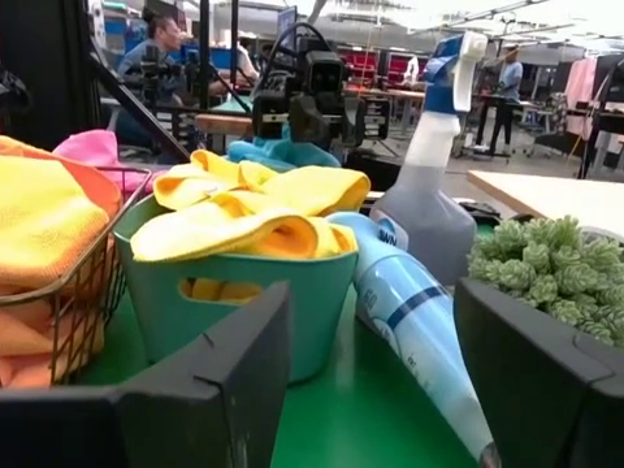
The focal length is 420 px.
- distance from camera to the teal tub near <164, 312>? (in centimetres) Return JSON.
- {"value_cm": 31.0}
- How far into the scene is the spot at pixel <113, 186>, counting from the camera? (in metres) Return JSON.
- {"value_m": 0.414}
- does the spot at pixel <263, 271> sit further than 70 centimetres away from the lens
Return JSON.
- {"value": false}
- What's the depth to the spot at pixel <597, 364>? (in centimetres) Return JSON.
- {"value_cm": 6.0}
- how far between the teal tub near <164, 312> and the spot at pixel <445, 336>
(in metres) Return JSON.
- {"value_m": 0.200}
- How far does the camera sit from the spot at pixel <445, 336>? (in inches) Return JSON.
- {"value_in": 11.2}
